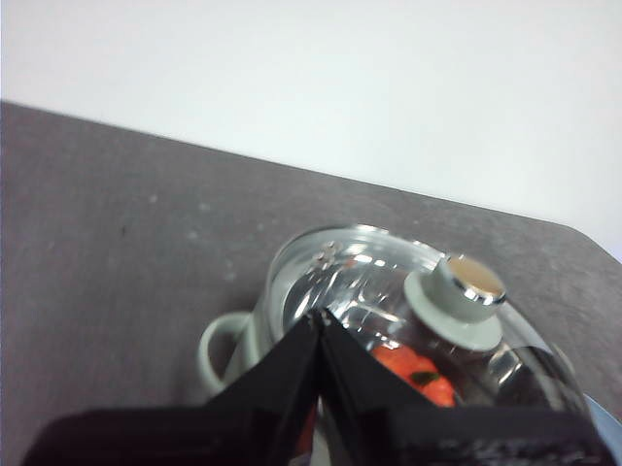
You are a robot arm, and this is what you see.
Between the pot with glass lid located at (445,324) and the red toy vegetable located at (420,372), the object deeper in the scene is the red toy vegetable.
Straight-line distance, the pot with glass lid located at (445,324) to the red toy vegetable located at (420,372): 7 cm.
